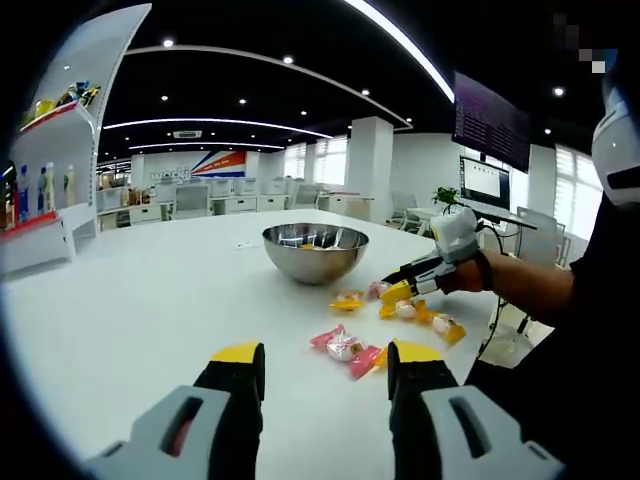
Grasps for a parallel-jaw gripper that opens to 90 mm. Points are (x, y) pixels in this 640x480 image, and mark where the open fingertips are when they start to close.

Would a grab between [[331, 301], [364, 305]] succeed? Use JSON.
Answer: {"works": true}

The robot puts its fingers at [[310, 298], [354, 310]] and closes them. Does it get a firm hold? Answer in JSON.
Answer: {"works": false, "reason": "finger_hits_object"}

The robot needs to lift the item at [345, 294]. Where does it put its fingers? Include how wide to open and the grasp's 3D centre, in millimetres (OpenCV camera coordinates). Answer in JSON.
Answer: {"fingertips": [[328, 297], [373, 313]], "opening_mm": 79, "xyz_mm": [37, 97, 321]}

